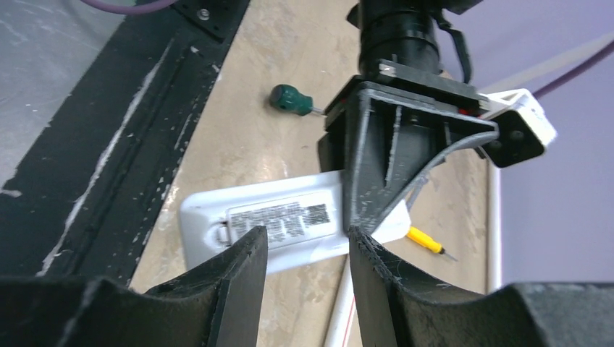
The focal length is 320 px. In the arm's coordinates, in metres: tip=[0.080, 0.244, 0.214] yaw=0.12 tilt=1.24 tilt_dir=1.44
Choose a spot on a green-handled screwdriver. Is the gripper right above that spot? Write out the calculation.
Green-handled screwdriver: pixel (286, 97)
Spot straight below the gripper: (290, 237)
Error right in the image ~ 0.089 m
Error up in the image ~ 0.205 m
Image right, in the arm's axes = (cos(yaw), sin(yaw)) = (cos(0.12), sin(0.12)) = (0.993, 0.120)
Image up, in the arm's axes = (-sin(yaw), cos(yaw)) = (-0.120, 0.993)
Move = error right * image right + error up * image up = 0.089 * (0.993, 0.120) + 0.205 * (-0.120, 0.993) = (0.064, 0.214) m
New position = tip + move = (0.080, 0.244) + (0.064, 0.214) = (0.144, 0.458) m
Length of the move = sqrt(0.064**2 + 0.214**2) = 0.223 m
Lined up (within 0.02 m)? 0.223 >= 0.02, so no
